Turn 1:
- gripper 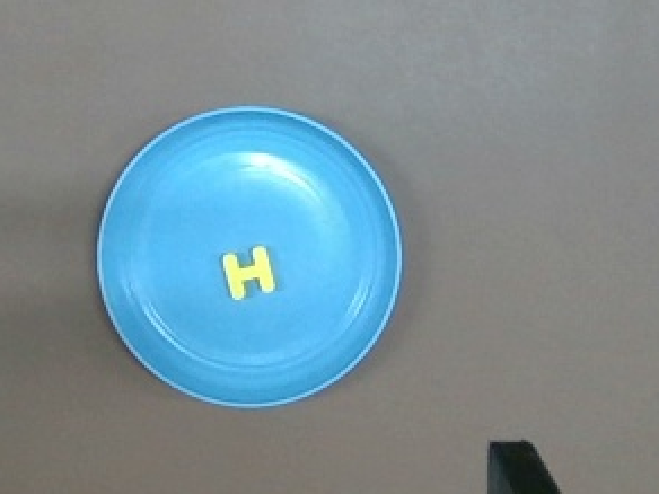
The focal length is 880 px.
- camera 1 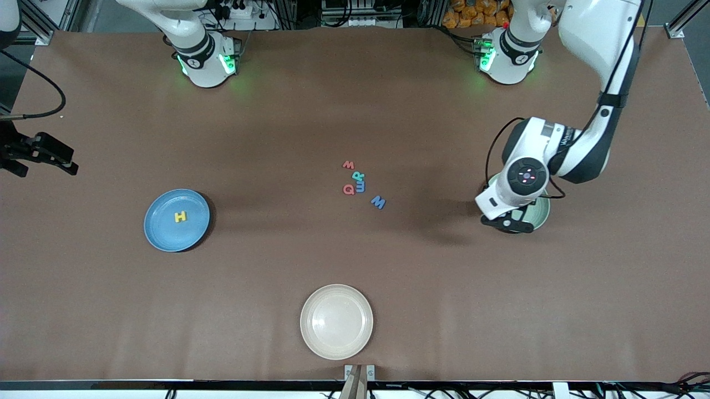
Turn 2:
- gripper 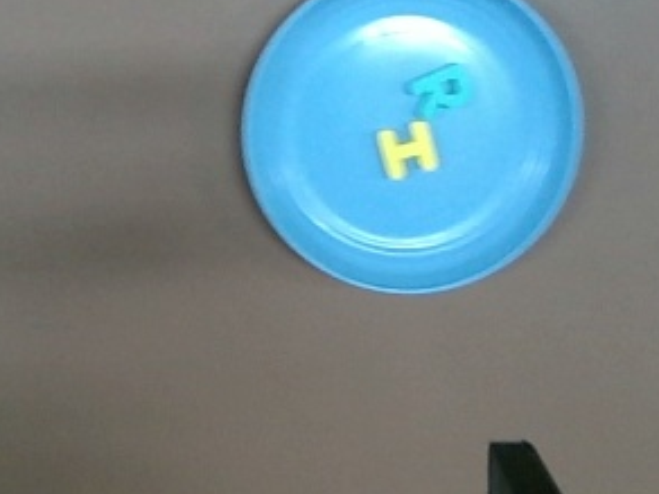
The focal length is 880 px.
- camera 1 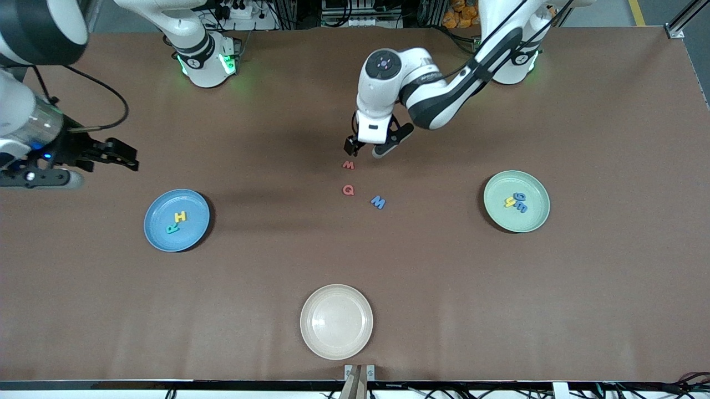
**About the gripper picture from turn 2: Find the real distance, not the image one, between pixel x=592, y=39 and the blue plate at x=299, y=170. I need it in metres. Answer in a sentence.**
The 3D distance between pixel x=592, y=39 and the blue plate at x=299, y=170 comes to 0.194 metres.

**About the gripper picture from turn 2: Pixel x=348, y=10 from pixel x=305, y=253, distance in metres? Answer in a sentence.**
The real-world distance between pixel x=348, y=10 and pixel x=305, y=253 is approximately 0.148 metres.

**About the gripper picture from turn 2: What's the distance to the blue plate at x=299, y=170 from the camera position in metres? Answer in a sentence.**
Relative to the camera, the blue plate at x=299, y=170 sits at a depth of 0.530 metres.

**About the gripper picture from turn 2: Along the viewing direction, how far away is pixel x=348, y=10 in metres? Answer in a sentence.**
The estimated depth of pixel x=348, y=10 from the camera is 0.500 metres.

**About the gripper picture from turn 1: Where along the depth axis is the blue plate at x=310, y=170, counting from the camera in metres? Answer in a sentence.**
The depth of the blue plate at x=310, y=170 is 0.579 metres.

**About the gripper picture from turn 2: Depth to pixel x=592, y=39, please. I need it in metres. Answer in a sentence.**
From the lens, pixel x=592, y=39 is about 0.523 metres away.

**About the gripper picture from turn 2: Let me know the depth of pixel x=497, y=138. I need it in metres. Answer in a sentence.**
Seen from the camera, pixel x=497, y=138 lies at a depth of 0.531 metres.

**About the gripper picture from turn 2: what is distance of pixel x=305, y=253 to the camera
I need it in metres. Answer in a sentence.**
From where the picture was taken, pixel x=305, y=253 is about 0.532 metres away.

